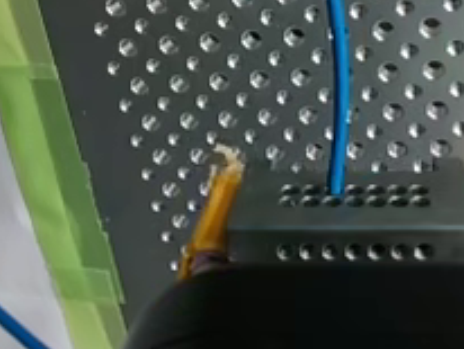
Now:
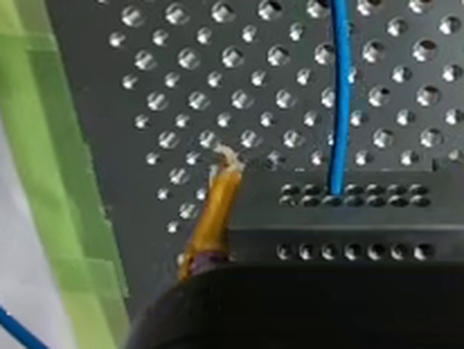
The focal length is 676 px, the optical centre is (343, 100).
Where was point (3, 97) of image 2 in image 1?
[7, 123]
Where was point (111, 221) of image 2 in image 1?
[108, 233]
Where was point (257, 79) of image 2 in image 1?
[241, 101]
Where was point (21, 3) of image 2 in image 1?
[25, 37]
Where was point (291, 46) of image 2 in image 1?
[270, 70]
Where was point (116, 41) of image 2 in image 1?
[111, 70]
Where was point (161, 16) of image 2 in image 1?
[153, 46]
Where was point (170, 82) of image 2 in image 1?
[161, 105]
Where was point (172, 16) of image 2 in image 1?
[163, 47]
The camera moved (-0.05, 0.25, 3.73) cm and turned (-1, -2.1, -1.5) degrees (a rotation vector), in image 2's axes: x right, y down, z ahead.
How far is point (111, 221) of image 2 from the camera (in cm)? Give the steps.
Same point in image 1: (108, 233)
Lens distortion: small
With the camera's turn undone = (108, 233) rotated by (1, 2.1, 1.5) degrees = (133, 213)
Disparity in x = 133 - 111 = 22 px
Pixels from centre = 133 - 343 = -210 px
Depth = (focal length * move right - pixels from centre * move ahead) / disparity = (676 * (-0.05) - (-210) * 3.73) / 22 = (-33.8 - (-783.3)) / 22 = 749.5 / 22 = 34.1 cm
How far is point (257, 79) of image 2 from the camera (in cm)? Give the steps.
Same point in image 1: (241, 101)
Lens distortion: small
With the camera's turn undone = (241, 101) rotated by (1, 2.1, 1.5) degrees = (266, 87)
Disparity in x = 266 - 257 = 9 px, too small to triangulate
Depth ≈ 28.7 cm
